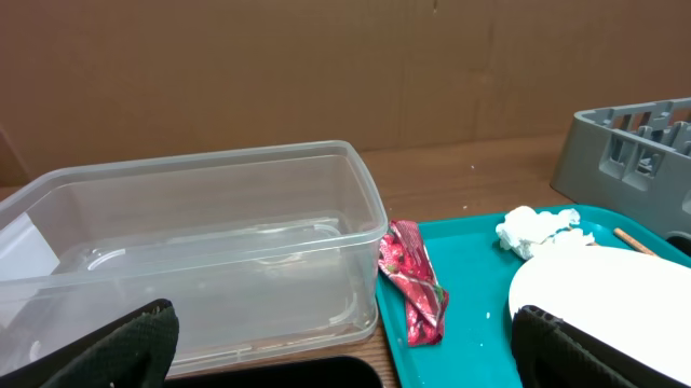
<question>Give the distance from the end effector fingertips to the wooden chopstick seen at column 622, row 235. [inches]</question>
<answer>about 16.2 in</answer>
